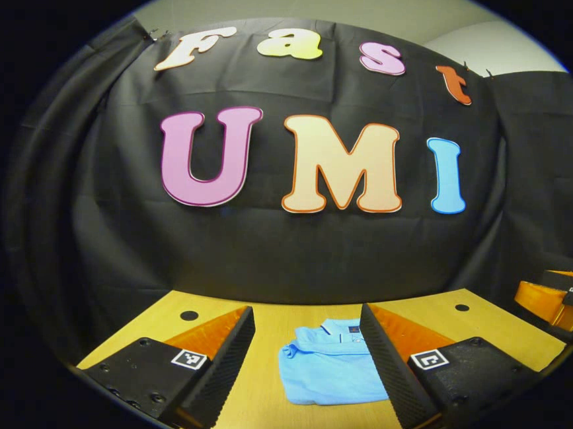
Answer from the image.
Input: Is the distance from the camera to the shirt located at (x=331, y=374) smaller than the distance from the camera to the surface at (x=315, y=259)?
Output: Yes
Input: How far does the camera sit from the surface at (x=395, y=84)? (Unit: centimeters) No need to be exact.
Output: 53 cm
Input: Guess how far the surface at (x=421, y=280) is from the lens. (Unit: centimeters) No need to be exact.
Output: 55 cm
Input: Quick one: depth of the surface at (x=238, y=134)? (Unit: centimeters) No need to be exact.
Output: 51 cm
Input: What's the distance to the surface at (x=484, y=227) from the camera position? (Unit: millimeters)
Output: 512 mm
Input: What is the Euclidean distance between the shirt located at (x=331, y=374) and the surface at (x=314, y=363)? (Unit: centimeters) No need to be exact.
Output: 5 cm
